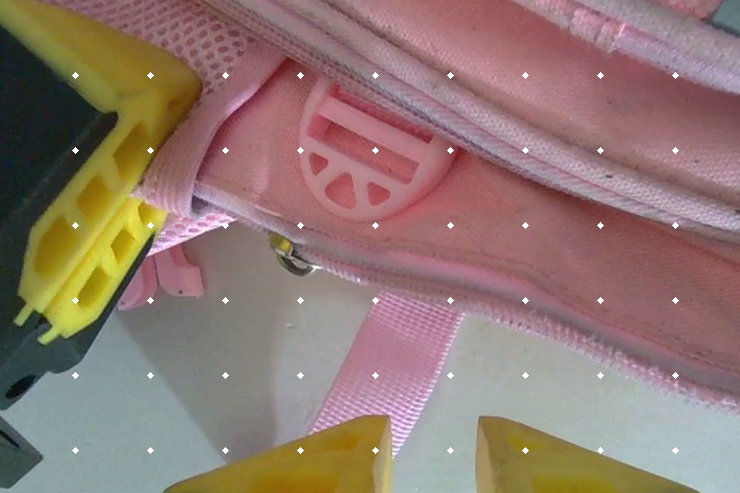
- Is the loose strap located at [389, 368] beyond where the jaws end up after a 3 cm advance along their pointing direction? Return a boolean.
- true
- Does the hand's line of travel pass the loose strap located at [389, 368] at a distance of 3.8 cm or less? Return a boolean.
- true
